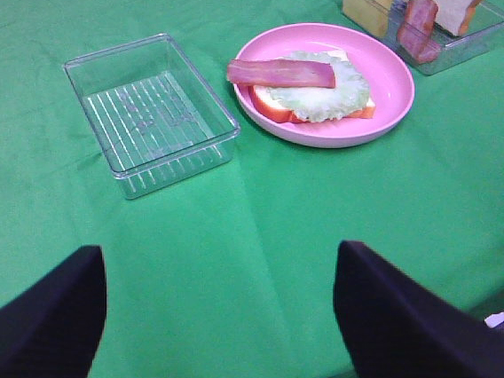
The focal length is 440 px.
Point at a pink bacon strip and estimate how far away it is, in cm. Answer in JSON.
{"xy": [279, 72], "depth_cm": 51.0}
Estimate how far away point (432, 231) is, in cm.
41.3
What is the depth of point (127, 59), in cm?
53.3
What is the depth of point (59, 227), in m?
0.41
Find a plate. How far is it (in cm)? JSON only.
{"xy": [386, 72], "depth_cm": 54.3}
